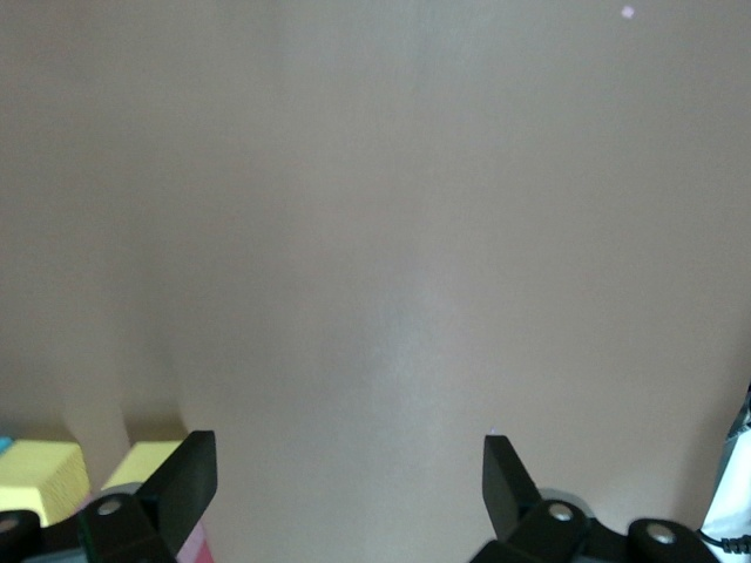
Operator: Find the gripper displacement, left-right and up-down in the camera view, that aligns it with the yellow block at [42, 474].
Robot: 30.1 centimetres left, 13.3 centimetres down
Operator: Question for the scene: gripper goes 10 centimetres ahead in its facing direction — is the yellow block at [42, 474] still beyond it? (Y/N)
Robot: Y
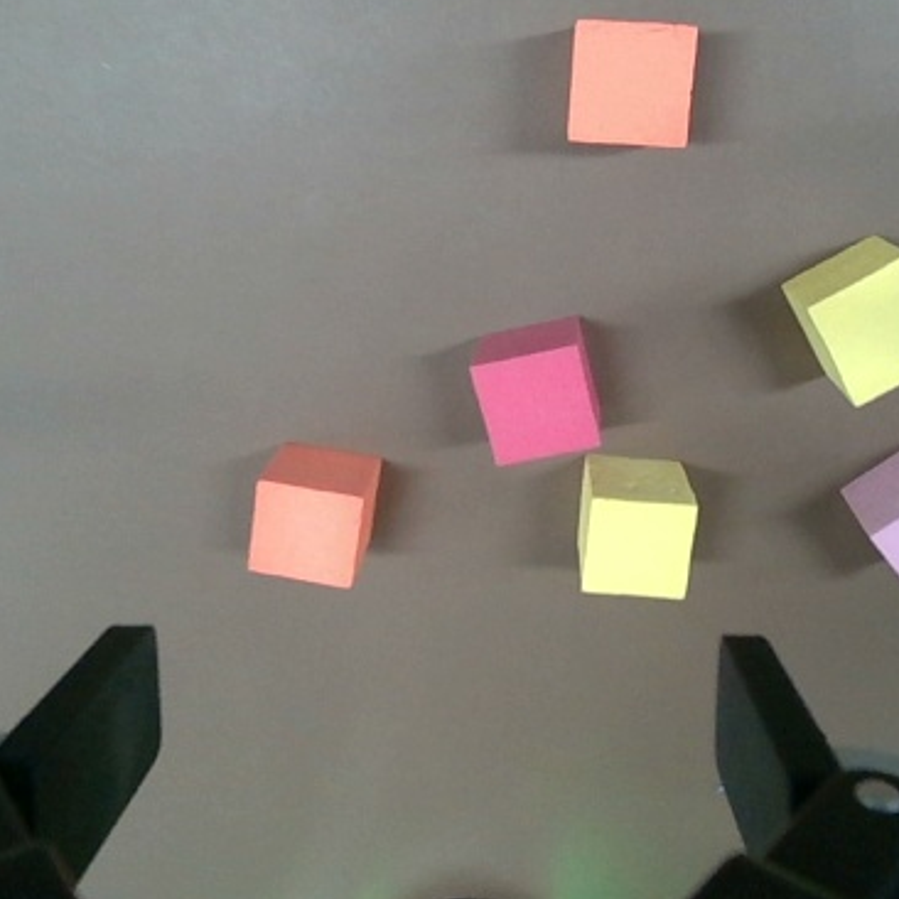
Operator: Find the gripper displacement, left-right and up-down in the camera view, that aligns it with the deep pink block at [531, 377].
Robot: 2.7 centimetres right, 0.3 centimetres up
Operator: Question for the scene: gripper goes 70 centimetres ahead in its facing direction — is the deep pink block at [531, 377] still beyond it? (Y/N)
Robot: N
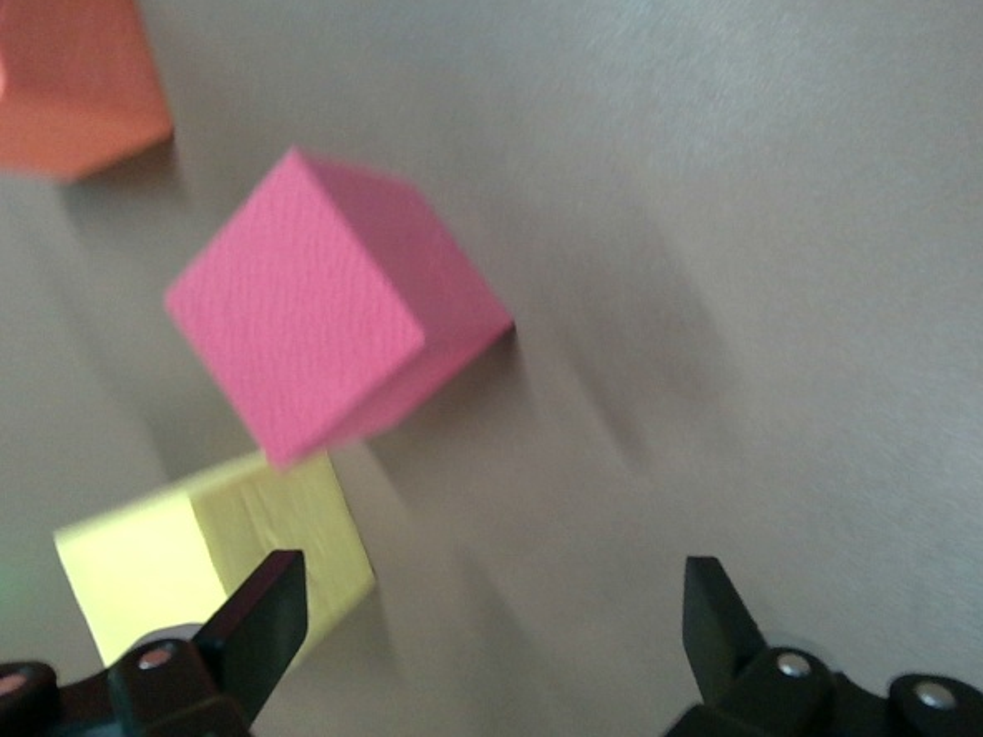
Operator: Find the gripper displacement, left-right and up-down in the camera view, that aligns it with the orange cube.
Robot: 13.9 centimetres left, 13.8 centimetres up
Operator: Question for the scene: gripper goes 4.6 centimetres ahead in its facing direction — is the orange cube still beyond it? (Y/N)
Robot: Y
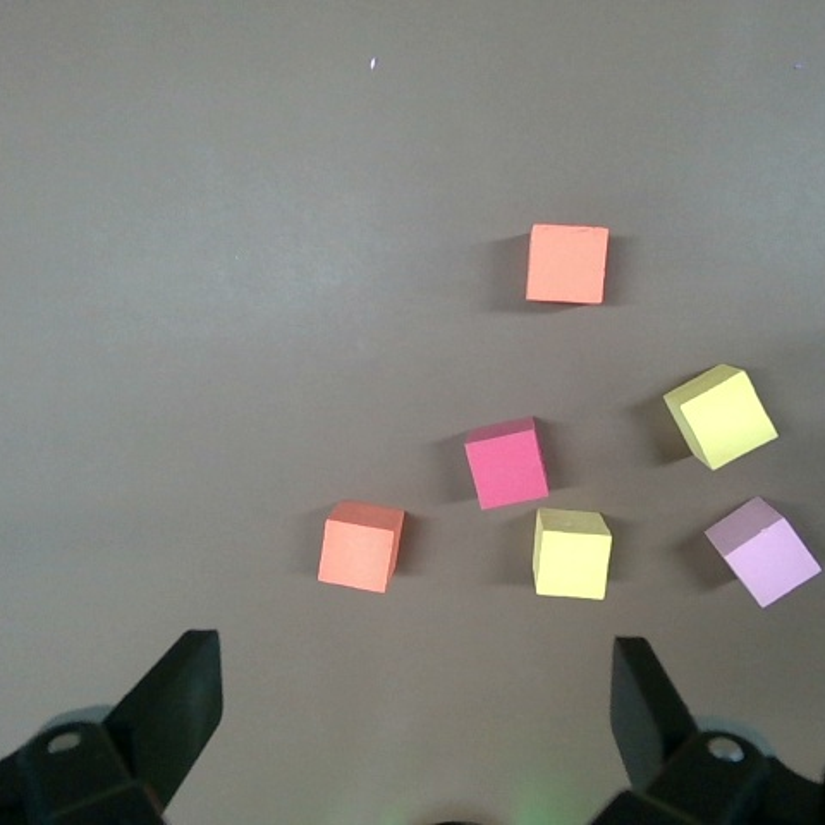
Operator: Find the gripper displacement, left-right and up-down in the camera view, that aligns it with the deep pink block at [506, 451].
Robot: 4.9 centimetres right, 0.1 centimetres up
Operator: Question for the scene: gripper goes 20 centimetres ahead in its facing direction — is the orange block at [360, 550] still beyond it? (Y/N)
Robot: Y
